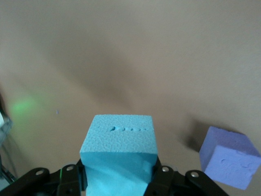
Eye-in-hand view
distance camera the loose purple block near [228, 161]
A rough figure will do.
Approx. 215 millimetres
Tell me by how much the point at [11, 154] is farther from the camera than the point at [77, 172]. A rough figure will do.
Approx. 357 millimetres
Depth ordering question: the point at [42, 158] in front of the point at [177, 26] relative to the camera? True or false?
False
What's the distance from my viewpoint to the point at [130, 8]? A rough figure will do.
Approx. 247 millimetres
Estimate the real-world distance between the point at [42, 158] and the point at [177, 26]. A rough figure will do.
Approx. 459 millimetres
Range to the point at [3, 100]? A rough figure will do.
Approx. 404 millimetres
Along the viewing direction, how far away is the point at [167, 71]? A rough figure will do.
Approx. 262 millimetres
